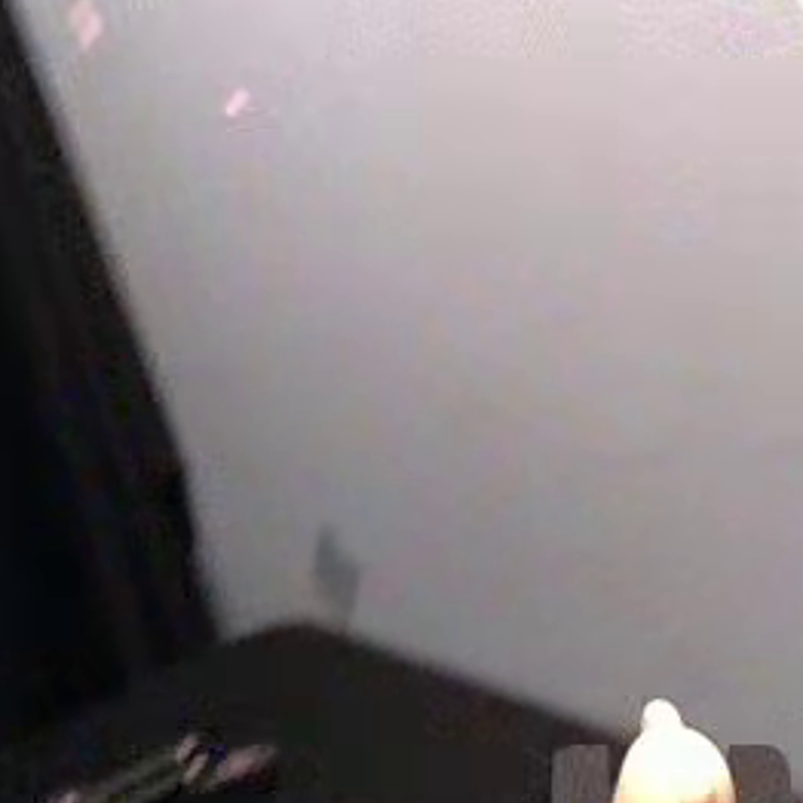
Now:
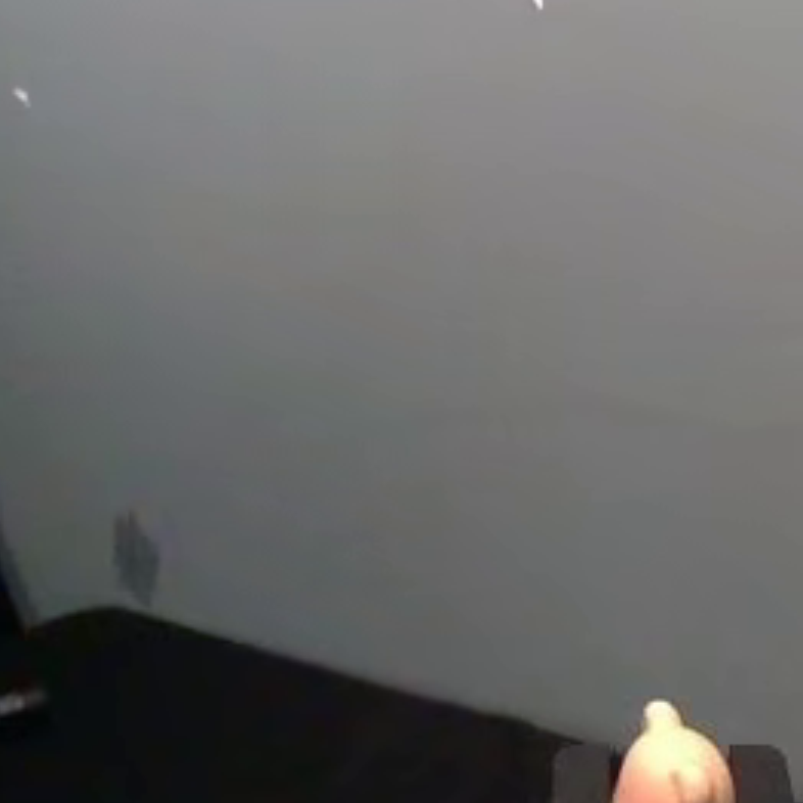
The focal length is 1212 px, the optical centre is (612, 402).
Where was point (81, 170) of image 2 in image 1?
[295, 177]
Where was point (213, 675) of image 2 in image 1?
[412, 705]
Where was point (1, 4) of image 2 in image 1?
[221, 7]
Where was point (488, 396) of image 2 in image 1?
[730, 434]
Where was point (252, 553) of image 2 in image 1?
[456, 578]
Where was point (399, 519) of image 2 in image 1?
[620, 557]
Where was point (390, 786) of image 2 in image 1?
out of view
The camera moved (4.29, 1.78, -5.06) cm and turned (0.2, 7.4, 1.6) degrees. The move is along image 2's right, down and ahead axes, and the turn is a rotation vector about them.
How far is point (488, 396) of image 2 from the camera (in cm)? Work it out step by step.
Match in image 1: (730, 434)
Lens distortion: small
With the camera's turn undone = (730, 434) rotated by (-0.2, -7.4, -1.6) degrees = (574, 437)
Disparity in x = 574 − 488 = 86 px
Pixels from centre = 574 − 612 = -38 px
Depth = (focal length × move right − pixels from centre × move ahead) ÷ disparity = (1212 × 4.29 − (-38) × (-5.06)) ÷ 86 = (5199.48 − 192.28) ÷ 86 = 5007.2 ÷ 86 = 58.2 cm
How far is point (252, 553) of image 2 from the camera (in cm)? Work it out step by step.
Match in image 1: (456, 578)
Lens distortion: small
With the camera's turn undone = (456, 578) rotated by (-0.2, -7.4, -1.6) degrees = (298, 593)
Disparity in x = 298 − 252 = 46 px
Pixels from centre = 298 − 612 = -314 px
Depth = (focal length × move right − pixels from centre × move ahead) ÷ disparity = (1212 × 4.29 − (-314) × (-5.06)) ÷ 46 = (5199.48 − 1588.84) ÷ 46 = 3610.64 ÷ 46 = 78.5 cm
